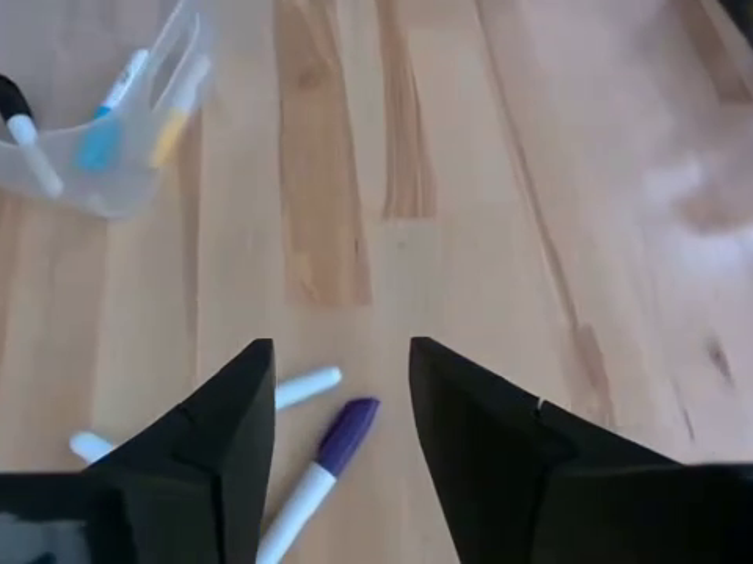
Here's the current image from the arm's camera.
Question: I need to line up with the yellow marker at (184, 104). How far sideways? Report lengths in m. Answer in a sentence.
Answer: The side offset from the fingertips to the yellow marker at (184, 104) works out to 0.080 m left.

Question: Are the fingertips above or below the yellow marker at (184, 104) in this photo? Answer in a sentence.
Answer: In the photo, the fingertips are below the yellow marker at (184, 104).

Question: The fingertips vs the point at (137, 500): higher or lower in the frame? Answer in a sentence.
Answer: In the frame, the fingertips appear higher than the point at (137, 500).

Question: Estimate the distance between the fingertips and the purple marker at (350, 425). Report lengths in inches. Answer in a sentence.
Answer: The straight-line distance between the gripper tips and the purple marker at (350, 425) is 5.0 in.

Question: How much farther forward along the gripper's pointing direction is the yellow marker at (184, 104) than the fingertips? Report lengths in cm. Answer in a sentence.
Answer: Along the gripper's pointing direction, the yellow marker at (184, 104) lies ahead of the fingertips by 21.3 cm.

